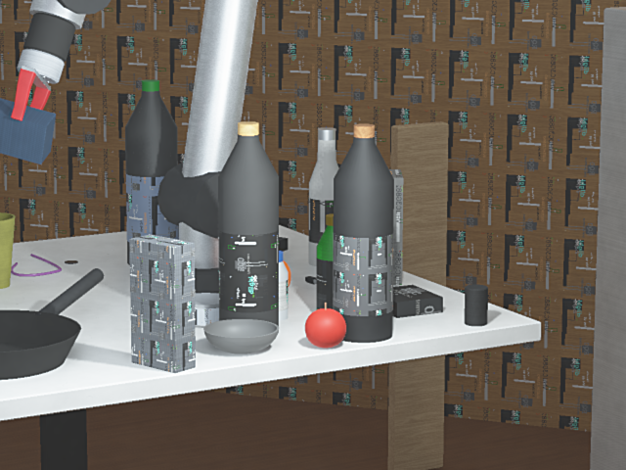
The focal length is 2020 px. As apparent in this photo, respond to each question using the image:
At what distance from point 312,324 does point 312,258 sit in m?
0.553

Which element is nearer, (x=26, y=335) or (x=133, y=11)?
(x=26, y=335)

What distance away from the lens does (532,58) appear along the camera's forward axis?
17.548ft

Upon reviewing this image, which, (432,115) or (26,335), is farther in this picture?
(432,115)

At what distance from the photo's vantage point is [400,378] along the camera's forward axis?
5.069 meters

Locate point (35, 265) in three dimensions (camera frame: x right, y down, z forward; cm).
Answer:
(-46.9, 5.2, 342.3)

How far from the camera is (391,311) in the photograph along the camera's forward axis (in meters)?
2.949

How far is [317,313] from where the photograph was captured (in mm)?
2885

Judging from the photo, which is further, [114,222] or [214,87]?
[114,222]

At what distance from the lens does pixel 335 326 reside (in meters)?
2.874

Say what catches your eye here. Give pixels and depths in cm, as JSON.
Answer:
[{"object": "bottle", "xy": [248, 231], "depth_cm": 291.3}]

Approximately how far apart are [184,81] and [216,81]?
2523 mm

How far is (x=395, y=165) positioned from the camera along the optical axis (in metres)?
4.960

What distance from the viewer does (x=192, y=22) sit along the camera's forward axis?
5665 millimetres

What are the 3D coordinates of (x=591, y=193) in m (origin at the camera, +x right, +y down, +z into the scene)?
(0.738, -0.110, 5.364)

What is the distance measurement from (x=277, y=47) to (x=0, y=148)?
260.0cm

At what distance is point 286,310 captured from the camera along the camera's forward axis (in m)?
3.061

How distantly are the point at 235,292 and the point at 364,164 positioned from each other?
26.6cm
